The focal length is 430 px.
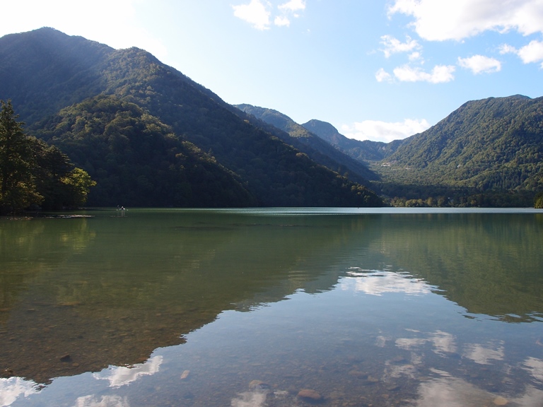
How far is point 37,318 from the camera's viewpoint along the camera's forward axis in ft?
30.5

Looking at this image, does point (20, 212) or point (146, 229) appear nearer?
point (146, 229)

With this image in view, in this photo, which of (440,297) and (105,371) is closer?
(105,371)

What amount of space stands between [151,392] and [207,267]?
11196 mm

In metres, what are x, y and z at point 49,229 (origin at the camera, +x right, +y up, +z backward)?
(-18.81, -2.18, -36.34)

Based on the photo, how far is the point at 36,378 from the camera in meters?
6.30

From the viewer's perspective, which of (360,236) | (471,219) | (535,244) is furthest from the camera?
(471,219)

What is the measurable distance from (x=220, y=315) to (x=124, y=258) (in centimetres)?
1085

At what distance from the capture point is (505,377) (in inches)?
257

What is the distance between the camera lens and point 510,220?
63000mm

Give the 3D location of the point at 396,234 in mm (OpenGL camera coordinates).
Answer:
(10311, -2600, -35500)

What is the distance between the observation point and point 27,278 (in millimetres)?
14062

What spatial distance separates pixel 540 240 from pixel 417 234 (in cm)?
867

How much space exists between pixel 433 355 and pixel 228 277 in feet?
28.5

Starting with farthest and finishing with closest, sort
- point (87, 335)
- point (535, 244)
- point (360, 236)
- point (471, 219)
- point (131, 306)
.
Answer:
point (471, 219) > point (360, 236) > point (535, 244) > point (131, 306) > point (87, 335)

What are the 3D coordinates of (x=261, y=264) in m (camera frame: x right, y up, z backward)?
(-0.40, -2.58, -18.12)

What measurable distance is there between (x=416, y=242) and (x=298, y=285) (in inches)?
710

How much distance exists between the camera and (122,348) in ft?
24.8

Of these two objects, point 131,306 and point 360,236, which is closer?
point 131,306

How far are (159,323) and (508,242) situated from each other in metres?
27.9

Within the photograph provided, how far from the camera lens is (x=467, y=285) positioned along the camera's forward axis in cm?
1428

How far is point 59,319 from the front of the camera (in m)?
9.27

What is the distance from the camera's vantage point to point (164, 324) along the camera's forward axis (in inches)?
356
